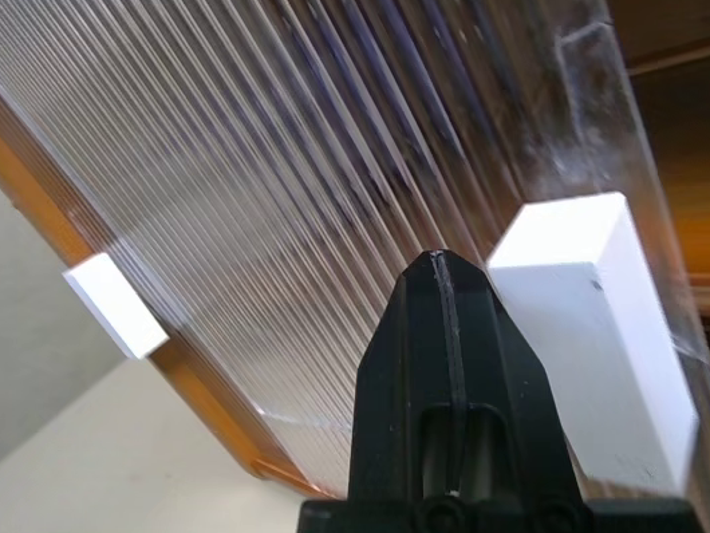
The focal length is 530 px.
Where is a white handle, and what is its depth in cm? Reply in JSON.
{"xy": [596, 320], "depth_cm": 8.8}
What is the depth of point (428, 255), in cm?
10.3
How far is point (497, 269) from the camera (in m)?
0.09
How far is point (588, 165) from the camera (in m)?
0.10
